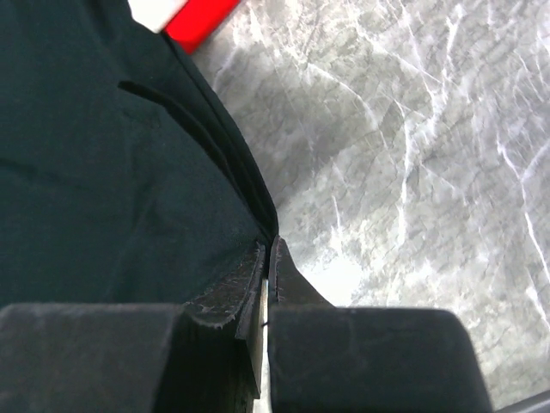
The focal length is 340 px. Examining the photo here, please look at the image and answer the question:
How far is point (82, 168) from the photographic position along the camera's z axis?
288mm

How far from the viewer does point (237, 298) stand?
8.3 cm

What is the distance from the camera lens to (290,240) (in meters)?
0.261

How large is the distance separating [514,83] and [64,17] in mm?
320

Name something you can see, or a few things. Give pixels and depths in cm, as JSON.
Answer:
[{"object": "black t-shirt", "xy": [103, 172], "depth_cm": 28.3}, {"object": "grey marbled tabletop", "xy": [413, 155], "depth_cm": 22.6}, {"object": "red shirt", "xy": [201, 21], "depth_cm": 23.5}]

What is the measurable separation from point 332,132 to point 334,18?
75 millimetres

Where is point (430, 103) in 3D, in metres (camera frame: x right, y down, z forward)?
(0.096, -0.066, 0.218)

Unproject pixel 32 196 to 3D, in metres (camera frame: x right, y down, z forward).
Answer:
(-0.228, -0.007, 0.304)

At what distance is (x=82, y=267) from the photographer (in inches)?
11.89

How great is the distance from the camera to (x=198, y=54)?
0.256 m

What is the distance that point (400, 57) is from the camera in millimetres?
218

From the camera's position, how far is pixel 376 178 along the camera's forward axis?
23.5cm

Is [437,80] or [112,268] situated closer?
[437,80]

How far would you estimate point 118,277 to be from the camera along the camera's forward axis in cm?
29.3

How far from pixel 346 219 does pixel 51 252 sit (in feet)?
0.878

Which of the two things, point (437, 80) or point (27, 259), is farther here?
point (27, 259)

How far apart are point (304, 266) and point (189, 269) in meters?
0.093

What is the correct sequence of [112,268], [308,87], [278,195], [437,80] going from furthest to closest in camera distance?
1. [112,268]
2. [278,195]
3. [308,87]
4. [437,80]
